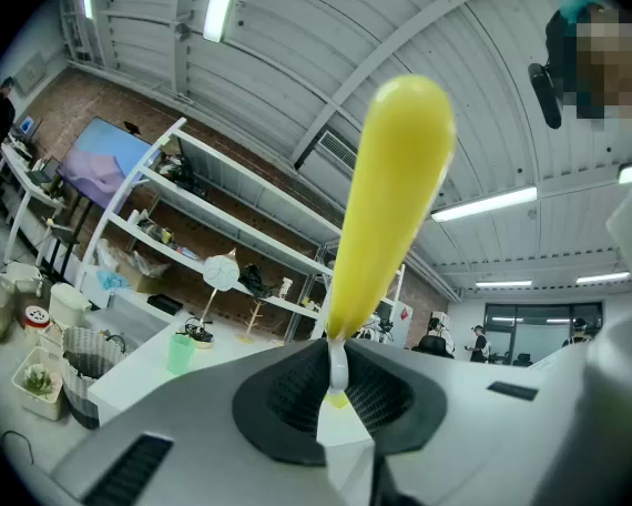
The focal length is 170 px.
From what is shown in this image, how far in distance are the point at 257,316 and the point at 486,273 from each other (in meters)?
4.565

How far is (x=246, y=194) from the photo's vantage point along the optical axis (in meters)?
1.784

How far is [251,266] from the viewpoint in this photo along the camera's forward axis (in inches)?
53.62

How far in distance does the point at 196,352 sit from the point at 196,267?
2.638 ft

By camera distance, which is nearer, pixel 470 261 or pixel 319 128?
pixel 319 128

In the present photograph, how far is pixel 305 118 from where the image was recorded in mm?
1735

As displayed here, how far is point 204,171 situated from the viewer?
1605 mm

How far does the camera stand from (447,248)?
9.385 ft

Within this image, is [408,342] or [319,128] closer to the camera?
[319,128]

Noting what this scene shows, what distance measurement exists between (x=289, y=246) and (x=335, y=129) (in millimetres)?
1568

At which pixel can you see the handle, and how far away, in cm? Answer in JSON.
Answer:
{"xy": [390, 195], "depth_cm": 5.6}

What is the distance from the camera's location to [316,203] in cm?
246.1

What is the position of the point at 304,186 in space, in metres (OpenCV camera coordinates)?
(-0.180, -0.974, 2.389)

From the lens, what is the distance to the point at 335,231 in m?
1.726

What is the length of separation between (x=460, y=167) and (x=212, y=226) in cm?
294.9

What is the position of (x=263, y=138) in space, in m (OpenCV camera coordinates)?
(-0.793, -1.673, 2.153)

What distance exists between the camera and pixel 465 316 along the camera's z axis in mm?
3736
